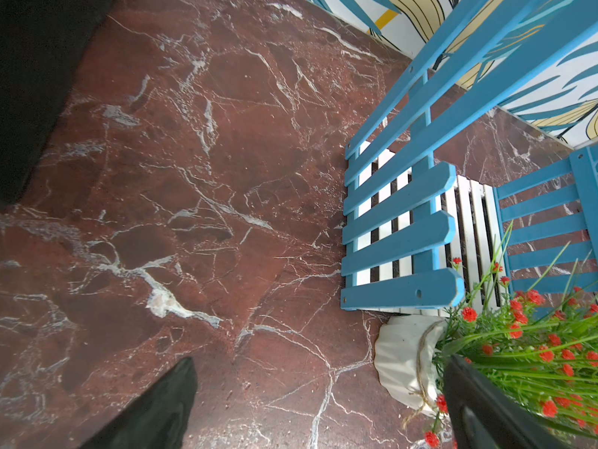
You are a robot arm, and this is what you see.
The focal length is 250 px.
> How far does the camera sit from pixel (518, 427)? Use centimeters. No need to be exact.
~6 cm
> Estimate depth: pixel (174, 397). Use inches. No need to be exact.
~3 in
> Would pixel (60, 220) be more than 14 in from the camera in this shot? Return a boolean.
false
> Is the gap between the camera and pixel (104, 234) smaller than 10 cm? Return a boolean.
false
